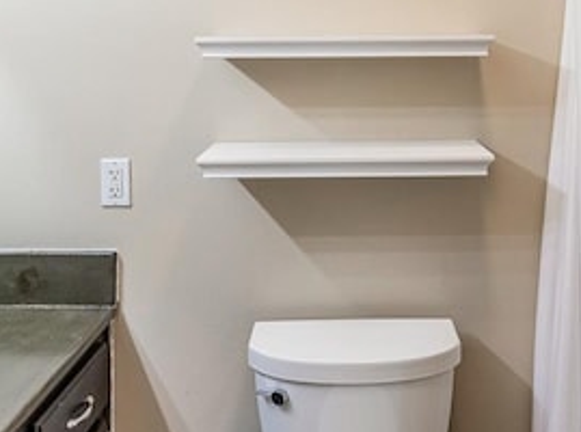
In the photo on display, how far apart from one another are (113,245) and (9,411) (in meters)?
0.90

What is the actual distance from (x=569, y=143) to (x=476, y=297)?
16.5 inches

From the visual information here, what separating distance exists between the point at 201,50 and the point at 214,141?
0.21 meters

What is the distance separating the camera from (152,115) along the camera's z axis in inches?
108

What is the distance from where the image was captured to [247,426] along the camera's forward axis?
279 cm

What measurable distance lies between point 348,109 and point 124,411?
89 cm

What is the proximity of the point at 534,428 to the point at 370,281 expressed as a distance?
504 millimetres

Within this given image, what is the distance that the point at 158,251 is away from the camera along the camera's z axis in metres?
2.76

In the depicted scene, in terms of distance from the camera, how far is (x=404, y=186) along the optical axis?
107 inches

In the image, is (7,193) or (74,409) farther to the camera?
(7,193)

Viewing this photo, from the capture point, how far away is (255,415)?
9.14ft

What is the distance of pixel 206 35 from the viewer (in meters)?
2.72

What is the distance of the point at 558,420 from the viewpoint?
98.3 inches

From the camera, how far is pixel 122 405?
280 cm

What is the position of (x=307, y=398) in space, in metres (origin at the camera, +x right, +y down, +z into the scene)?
(0.04, 0.37, 2.42)

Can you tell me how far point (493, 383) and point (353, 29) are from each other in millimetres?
874

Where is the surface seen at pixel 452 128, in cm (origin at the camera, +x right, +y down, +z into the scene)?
(37, -20, 272)

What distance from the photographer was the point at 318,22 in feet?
8.90

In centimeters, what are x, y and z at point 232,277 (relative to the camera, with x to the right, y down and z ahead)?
(-14, 14, 276)
